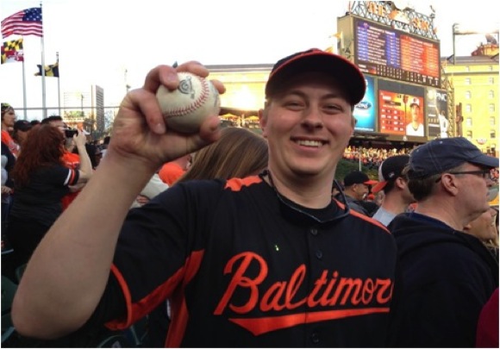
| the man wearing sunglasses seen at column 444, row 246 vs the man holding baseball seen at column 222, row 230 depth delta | 1.6 ft |
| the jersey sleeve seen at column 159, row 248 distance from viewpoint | 4.6 ft |
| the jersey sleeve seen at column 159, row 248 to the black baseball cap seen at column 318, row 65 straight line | 1.6 ft |
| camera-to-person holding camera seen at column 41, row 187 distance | 11.5 ft |
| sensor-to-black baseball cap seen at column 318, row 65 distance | 5.2 ft |
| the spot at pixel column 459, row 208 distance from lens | 7.2 ft |
